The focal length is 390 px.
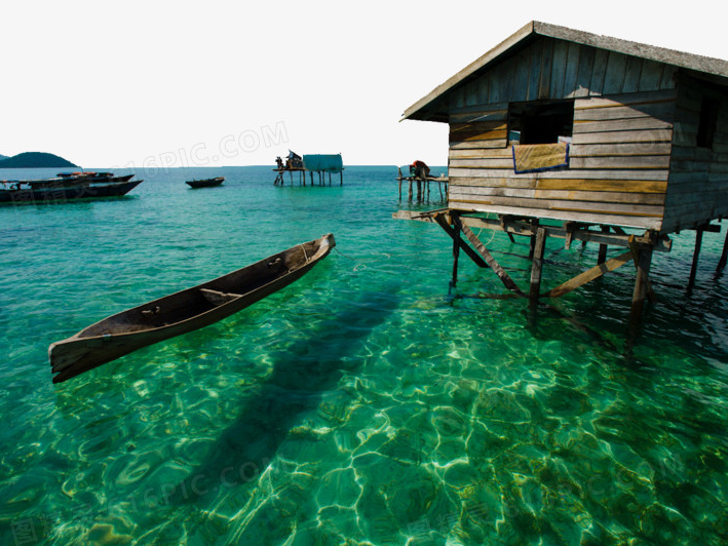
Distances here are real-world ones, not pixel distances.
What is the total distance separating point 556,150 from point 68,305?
15.3 metres

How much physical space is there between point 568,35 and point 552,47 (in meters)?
0.66

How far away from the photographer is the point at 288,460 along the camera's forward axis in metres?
6.28

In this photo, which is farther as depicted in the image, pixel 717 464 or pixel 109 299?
pixel 109 299

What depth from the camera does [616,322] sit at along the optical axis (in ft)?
34.6

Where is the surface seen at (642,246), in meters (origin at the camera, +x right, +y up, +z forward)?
(6.01, 0.56, 8.34)

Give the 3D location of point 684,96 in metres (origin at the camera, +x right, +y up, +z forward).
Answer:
(6.23, 3.43, 7.51)

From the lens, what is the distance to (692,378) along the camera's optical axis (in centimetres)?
809

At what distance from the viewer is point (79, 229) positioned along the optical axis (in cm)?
2810

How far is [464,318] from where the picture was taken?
1115 cm

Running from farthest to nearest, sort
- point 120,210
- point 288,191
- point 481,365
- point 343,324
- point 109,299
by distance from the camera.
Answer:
point 288,191 → point 120,210 → point 109,299 → point 343,324 → point 481,365

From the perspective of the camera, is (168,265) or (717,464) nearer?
(717,464)

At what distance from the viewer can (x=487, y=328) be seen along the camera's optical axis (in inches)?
410

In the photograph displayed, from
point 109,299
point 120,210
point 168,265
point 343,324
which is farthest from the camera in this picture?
point 120,210

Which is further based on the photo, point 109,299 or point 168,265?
point 168,265

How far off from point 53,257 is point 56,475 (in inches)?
708

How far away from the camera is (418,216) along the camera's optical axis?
12.1m

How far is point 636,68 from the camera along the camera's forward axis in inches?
299

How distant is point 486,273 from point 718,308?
23.2ft

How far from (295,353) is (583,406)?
630cm

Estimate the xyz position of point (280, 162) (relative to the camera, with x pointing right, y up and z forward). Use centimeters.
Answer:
(-1465, 1940, 6796)

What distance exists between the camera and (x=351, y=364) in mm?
8992

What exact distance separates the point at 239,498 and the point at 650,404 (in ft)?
24.4
